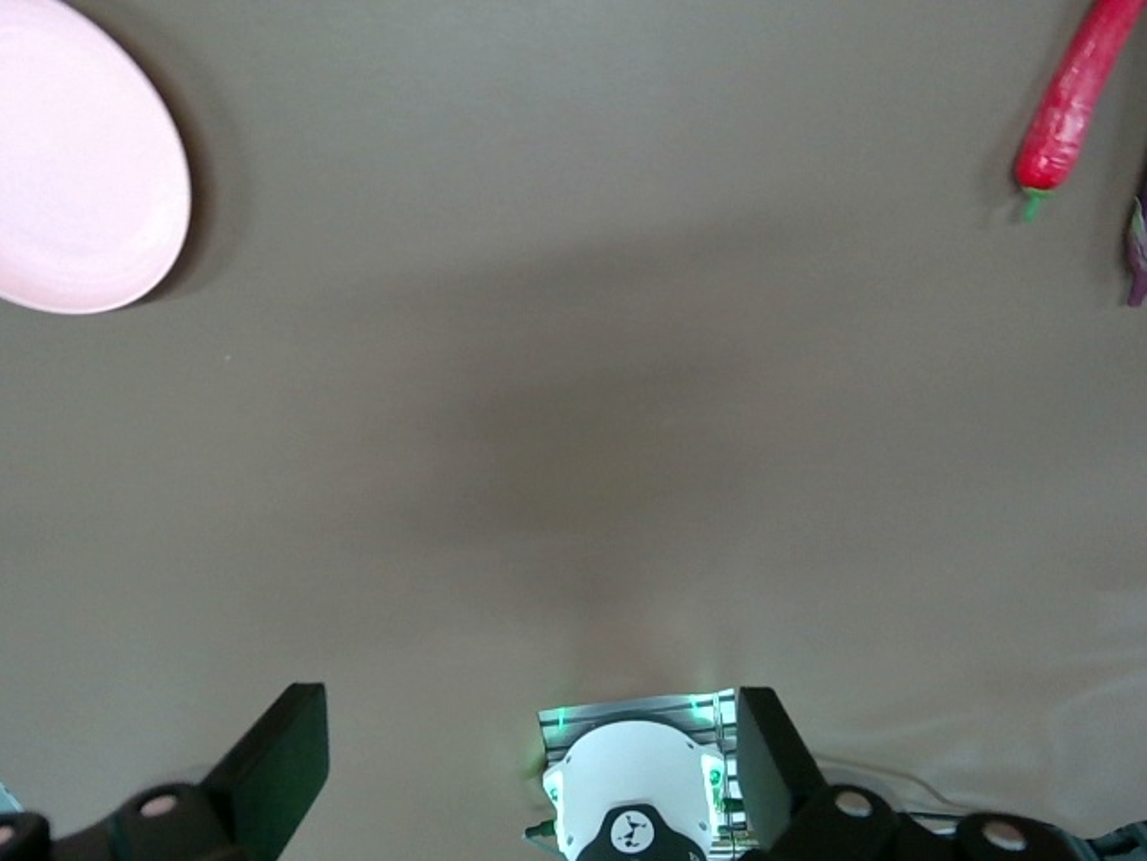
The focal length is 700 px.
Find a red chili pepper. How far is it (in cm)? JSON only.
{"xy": [1058, 133], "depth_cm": 44.1}
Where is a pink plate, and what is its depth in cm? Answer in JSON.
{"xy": [94, 160], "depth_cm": 45.0}
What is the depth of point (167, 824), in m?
0.10
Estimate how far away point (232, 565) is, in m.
0.60
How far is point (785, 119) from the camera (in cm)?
45.2
